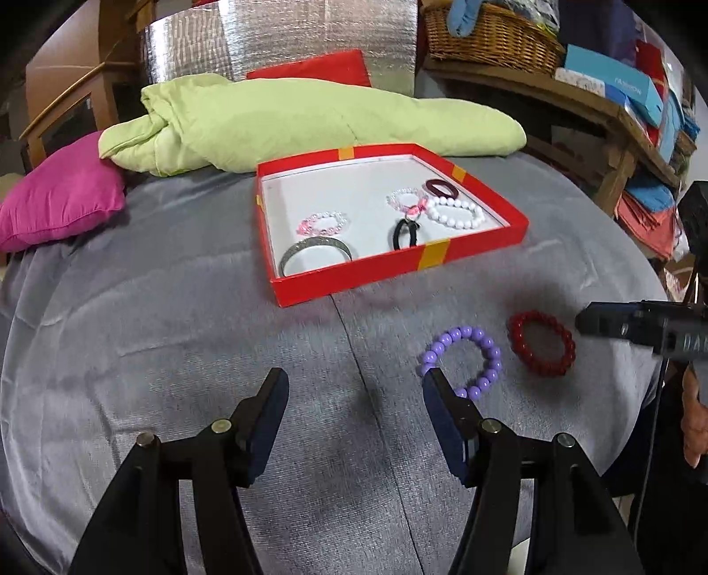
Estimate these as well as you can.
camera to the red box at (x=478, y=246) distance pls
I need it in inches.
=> About 9.3 inches from the camera.
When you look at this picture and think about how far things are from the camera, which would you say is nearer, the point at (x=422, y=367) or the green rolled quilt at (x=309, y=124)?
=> Should be the point at (x=422, y=367).
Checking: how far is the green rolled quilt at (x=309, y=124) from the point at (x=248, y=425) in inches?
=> Around 17.2 inches, point to point.
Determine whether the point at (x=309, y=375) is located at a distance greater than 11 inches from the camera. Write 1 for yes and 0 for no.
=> 0
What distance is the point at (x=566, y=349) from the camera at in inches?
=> 6.8 inches.
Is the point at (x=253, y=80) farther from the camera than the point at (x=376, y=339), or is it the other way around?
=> The point at (x=253, y=80).
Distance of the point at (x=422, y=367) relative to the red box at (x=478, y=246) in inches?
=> Roughly 5.4 inches.
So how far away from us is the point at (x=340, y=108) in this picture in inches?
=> About 14.4 inches.
